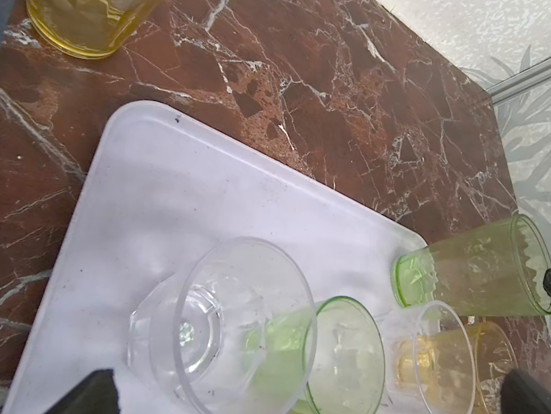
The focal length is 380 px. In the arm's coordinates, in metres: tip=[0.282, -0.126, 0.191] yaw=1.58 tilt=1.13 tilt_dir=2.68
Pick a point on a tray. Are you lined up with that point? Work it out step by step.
Tray: pixel (180, 190)
Going straight down, the gripper lands at: (91, 387)
Error right in the picture ≈ 0.031 m
Error up in the picture ≈ 0.121 m
Picture right, in the arm's axes = (cos(yaw), sin(yaw)) = (cos(1.58), sin(1.58)) = (-0.009, 1.000)
Picture up, in the arm's axes = (-sin(yaw), cos(yaw)) = (-1.000, -0.009)
Move = error right × picture right + error up × picture up = 0.031 × (-0.009, 1.000) + 0.121 × (-1.000, -0.009) = (-0.121, 0.030) m
New position = tip + move = (0.282, -0.126) + (-0.121, 0.030) = (0.161, -0.096) m
Distance to move = √((-0.121)² + 0.030²) = 0.125 m
Lined up (within 0.02 m)? 0.125 ≥ 0.02, so no
